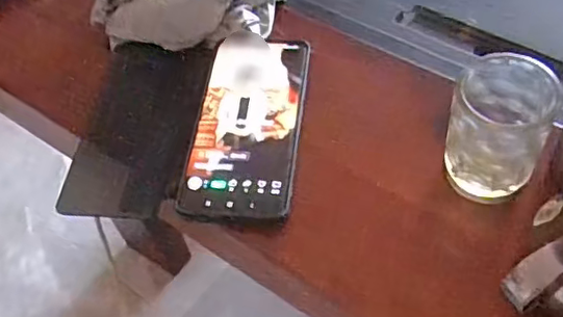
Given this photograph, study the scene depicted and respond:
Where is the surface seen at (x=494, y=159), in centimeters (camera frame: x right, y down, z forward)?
(13.3, 0.1, 37.2)

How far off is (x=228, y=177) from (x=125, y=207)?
75 mm

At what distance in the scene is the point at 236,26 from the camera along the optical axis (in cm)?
48.1

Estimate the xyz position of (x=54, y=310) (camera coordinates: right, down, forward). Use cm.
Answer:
(-40.9, 27.4, 111.2)

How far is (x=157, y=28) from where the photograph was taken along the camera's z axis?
485 mm

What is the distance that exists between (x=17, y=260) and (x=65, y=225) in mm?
107

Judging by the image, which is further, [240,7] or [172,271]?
[172,271]

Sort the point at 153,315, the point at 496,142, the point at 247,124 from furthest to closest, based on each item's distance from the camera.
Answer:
the point at 153,315 > the point at 247,124 > the point at 496,142

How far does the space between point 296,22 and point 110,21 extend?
151 mm

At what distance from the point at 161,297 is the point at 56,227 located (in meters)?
0.264

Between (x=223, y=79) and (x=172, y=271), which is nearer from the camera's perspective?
(x=223, y=79)

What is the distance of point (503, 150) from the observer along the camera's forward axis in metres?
0.368

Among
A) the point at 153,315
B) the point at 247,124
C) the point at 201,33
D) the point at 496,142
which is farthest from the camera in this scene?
the point at 153,315

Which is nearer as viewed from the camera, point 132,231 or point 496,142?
point 496,142

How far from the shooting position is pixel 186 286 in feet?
3.641

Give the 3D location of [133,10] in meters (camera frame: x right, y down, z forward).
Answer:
(-0.118, -0.118, 0.489)

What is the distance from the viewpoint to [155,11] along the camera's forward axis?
0.482 meters

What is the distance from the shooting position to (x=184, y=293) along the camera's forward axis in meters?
1.103

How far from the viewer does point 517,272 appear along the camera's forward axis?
0.294m

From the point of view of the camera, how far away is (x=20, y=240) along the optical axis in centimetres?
119.2

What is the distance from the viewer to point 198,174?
0.412 meters

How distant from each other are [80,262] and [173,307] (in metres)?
0.203

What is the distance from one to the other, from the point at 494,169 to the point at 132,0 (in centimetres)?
30.7
